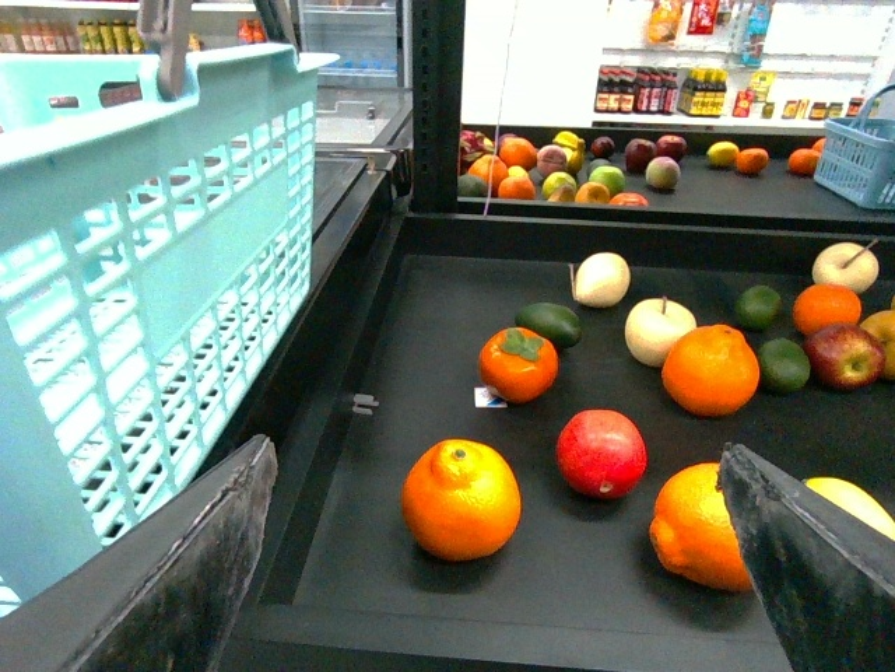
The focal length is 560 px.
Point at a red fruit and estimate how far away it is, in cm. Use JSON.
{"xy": [602, 451], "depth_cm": 50.9}
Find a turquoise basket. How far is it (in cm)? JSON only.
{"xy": [140, 279], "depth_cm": 23.8}
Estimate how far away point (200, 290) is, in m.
0.294
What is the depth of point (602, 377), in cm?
70.6
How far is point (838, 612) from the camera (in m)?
0.074
